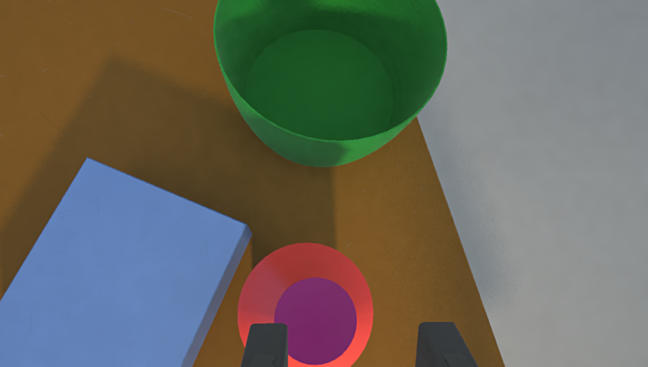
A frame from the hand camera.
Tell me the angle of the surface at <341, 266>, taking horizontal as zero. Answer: 60 degrees.
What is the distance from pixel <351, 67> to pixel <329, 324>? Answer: 276 mm.
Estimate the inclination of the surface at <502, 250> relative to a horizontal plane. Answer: 0 degrees.
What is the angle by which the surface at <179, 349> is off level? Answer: 0 degrees.
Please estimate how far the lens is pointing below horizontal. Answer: 75 degrees.
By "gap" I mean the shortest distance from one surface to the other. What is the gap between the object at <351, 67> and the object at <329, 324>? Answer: 66 mm.
